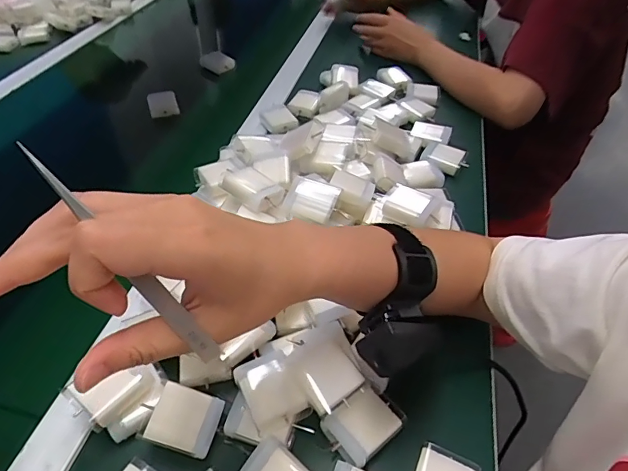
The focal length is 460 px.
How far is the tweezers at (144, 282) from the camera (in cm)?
19.2
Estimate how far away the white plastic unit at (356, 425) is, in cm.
33.1
